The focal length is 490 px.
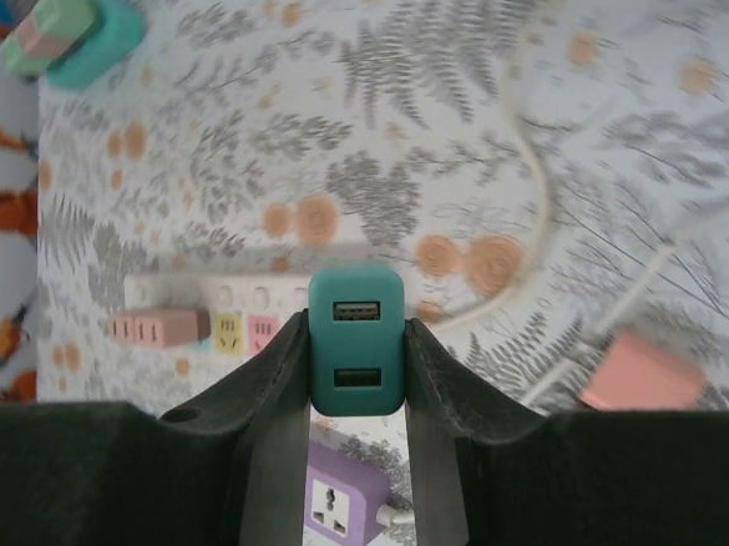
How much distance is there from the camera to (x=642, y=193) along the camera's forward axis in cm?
25.4

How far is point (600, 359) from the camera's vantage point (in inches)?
10.74

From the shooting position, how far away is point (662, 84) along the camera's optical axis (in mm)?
245

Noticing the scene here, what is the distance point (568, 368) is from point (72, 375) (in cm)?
61.5

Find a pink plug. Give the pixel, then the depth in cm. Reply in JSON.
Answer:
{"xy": [153, 328], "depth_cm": 38.6}

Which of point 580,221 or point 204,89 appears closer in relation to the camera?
point 580,221

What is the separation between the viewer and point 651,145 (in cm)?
25.0

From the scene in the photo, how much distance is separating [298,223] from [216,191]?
0.342ft

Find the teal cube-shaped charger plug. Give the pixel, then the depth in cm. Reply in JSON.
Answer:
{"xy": [357, 339], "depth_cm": 12.9}

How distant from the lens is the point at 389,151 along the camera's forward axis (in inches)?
13.37

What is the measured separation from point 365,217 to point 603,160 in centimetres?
16.0

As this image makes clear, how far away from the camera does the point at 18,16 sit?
0.656m

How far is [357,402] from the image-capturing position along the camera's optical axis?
5.09 inches

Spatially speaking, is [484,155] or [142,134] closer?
[484,155]

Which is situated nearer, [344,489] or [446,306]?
[446,306]

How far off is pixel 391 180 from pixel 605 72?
0.471ft

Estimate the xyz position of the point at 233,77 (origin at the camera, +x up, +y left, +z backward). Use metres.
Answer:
(0.170, 0.114, -0.422)

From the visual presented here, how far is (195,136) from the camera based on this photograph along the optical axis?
0.456 m

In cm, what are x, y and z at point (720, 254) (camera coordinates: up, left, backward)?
(0.9, -17.5, -23.8)
